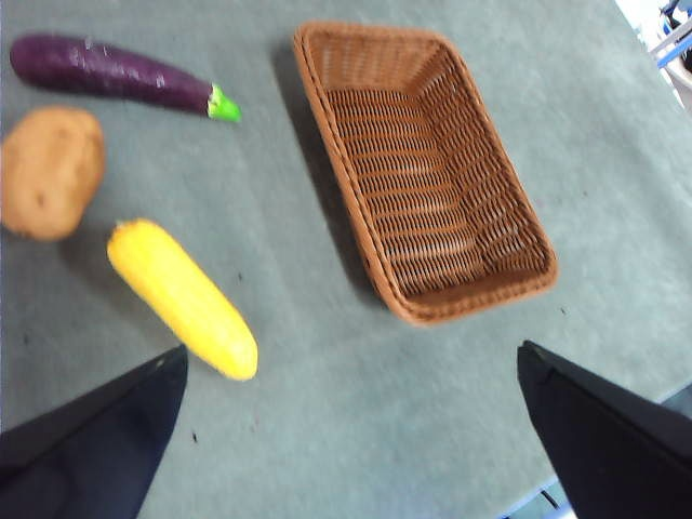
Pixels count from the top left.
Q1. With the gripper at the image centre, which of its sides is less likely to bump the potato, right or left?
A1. Right

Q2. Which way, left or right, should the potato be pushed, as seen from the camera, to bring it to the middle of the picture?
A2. Right

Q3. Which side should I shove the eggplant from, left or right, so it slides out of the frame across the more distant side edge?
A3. Left

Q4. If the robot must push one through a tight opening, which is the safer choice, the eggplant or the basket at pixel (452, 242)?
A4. The eggplant

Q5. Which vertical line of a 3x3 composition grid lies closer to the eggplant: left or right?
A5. Left

